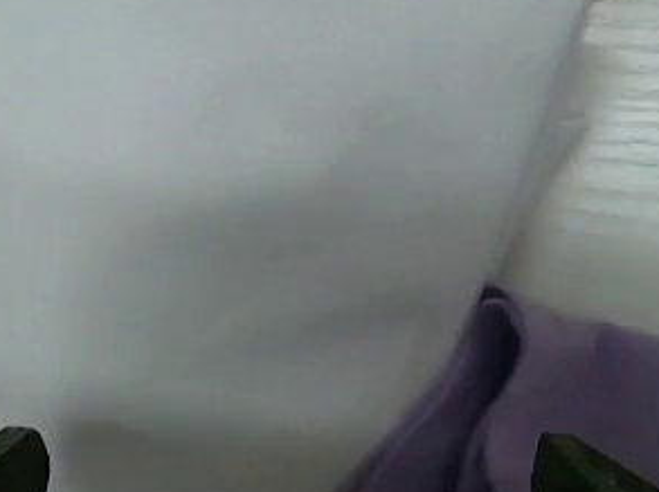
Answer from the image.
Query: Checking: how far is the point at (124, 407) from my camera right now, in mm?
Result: 174mm
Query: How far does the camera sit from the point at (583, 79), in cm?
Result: 19.9cm
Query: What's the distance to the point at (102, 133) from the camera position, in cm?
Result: 17.0cm
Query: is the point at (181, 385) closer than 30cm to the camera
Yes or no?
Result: Yes
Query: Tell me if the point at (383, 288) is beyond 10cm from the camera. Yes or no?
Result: Yes
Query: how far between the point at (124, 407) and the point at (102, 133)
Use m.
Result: 0.054m
